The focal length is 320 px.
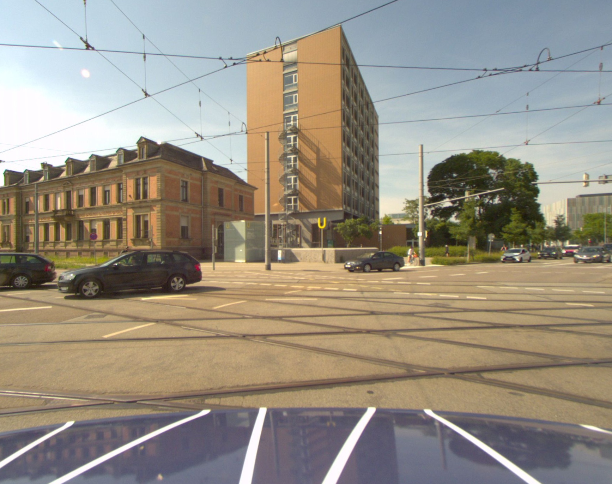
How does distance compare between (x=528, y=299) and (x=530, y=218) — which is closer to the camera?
(x=528, y=299)

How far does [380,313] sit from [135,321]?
585 cm

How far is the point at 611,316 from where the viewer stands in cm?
833

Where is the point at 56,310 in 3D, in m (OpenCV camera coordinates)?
(-6.88, 1.88, 7.94)

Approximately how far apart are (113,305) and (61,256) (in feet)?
120

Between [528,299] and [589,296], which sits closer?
[528,299]

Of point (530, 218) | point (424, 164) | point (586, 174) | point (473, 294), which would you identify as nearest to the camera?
point (473, 294)

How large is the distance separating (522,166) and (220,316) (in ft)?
221

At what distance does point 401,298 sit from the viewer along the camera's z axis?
1059cm

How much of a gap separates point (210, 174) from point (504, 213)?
166 feet

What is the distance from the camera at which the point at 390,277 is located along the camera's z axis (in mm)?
18294

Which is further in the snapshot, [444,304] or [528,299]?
[528,299]

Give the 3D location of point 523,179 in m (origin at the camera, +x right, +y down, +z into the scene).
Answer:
(35.32, -10.31, 59.02)

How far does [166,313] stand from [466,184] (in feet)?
219

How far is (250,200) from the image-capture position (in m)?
49.3

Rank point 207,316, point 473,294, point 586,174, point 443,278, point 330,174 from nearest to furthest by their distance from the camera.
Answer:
1. point 207,316
2. point 473,294
3. point 443,278
4. point 586,174
5. point 330,174

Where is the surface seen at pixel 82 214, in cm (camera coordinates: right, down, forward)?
(-2896, -351, 3794)

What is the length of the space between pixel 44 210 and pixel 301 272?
41.3 metres

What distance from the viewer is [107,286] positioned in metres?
9.19

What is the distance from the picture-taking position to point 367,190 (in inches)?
3039

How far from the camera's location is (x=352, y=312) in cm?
830

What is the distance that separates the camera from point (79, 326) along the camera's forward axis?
20.9ft

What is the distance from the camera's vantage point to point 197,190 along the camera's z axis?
3742cm
